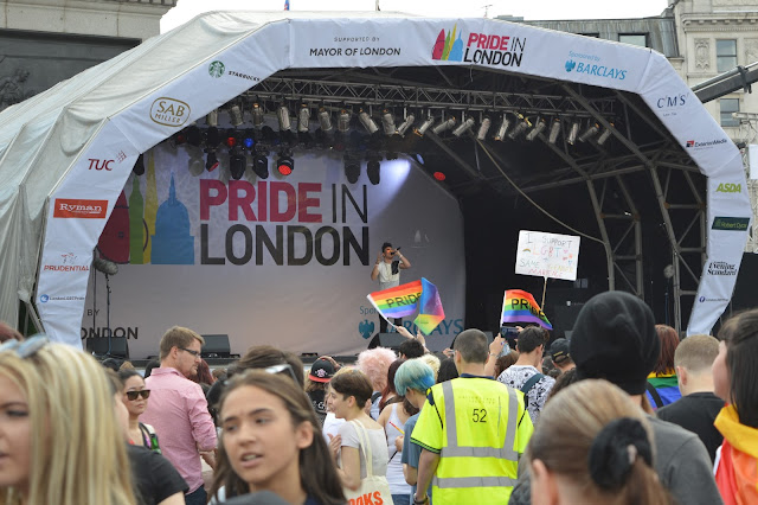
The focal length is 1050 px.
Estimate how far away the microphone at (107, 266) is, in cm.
1606.2
